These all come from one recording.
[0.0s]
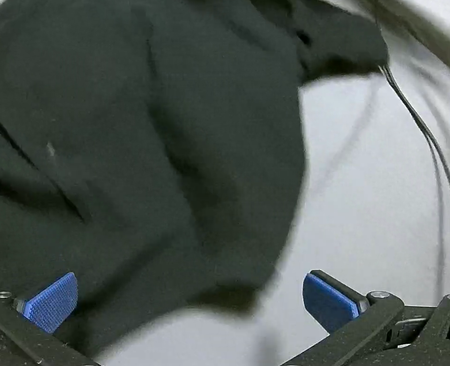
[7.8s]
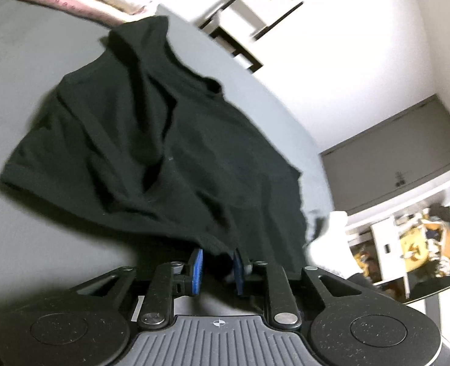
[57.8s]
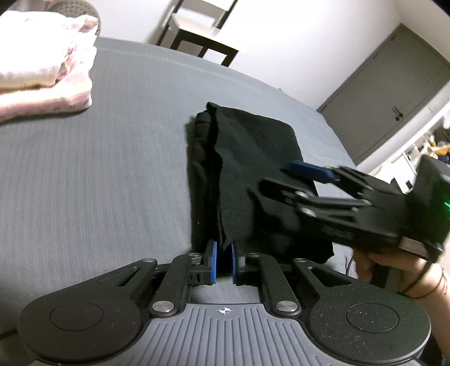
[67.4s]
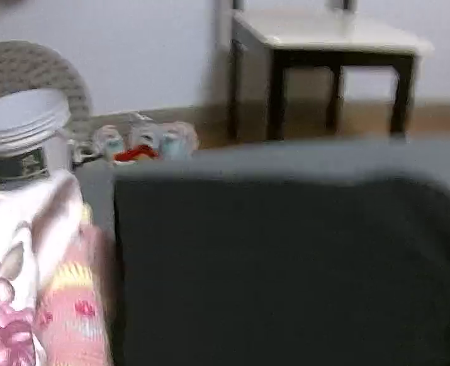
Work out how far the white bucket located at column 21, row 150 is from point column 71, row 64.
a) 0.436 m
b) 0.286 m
a
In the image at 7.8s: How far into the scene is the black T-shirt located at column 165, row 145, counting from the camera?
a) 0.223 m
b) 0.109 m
a
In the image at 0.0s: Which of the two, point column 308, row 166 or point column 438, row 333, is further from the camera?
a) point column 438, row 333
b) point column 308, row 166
b
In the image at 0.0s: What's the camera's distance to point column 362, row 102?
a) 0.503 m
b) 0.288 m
b
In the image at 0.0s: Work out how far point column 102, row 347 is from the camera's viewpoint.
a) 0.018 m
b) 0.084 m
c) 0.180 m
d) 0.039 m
c
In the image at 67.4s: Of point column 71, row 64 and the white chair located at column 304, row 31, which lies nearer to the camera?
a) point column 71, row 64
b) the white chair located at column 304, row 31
b
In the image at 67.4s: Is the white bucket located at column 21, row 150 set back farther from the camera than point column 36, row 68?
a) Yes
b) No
b
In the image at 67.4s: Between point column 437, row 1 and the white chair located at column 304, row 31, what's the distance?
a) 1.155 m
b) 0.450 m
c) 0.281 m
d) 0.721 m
d
